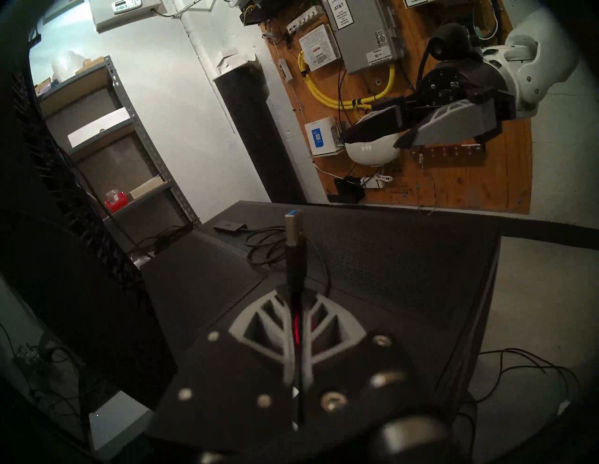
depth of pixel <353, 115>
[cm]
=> Estimated at 117.5 cm.
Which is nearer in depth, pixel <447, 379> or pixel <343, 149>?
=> The closer one is pixel <447, 379>.
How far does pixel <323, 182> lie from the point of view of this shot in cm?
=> Depth: 169.3 cm.
